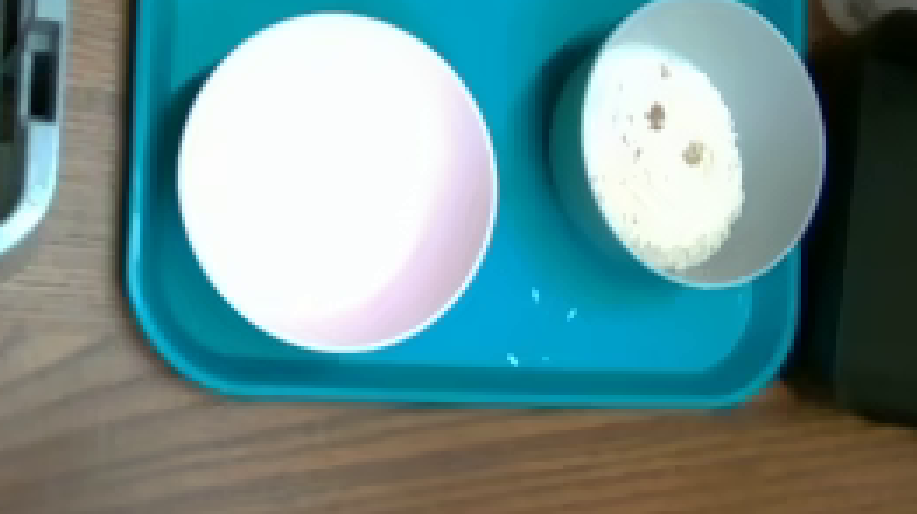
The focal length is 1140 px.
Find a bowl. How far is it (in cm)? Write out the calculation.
Pixel: (334, 162)
Edge pixels: (337, 15), (337, 351)
Span in pixels = 351 − 15 = 336 px
Physical span ≈ 12.1 cm
Distance = focal length × physical span / span in pixels = 1140 × 12.1 / 336 = 41.1 cm
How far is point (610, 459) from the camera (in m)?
0.494
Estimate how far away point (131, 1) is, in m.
0.430
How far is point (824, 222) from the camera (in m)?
0.510
